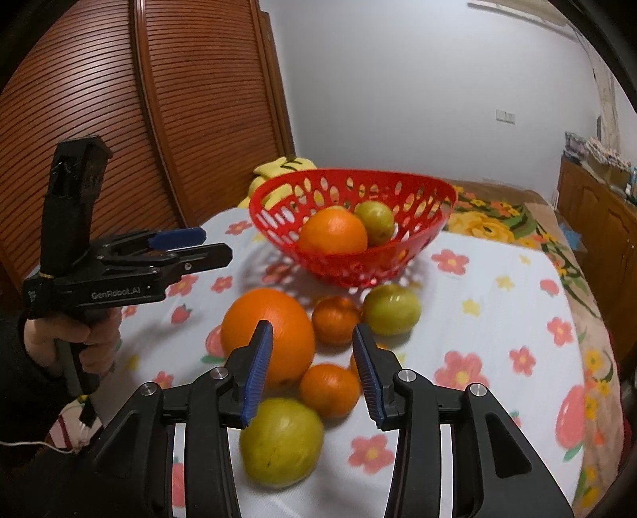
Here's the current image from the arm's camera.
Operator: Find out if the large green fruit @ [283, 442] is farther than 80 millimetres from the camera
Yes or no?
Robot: yes
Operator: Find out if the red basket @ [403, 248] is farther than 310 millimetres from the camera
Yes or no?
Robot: no
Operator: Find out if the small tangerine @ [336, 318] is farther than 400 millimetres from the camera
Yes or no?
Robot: no
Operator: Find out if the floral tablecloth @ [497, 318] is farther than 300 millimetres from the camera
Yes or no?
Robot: no
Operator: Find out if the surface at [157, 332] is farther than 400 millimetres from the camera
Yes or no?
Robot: no
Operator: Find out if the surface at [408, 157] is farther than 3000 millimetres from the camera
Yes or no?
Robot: no
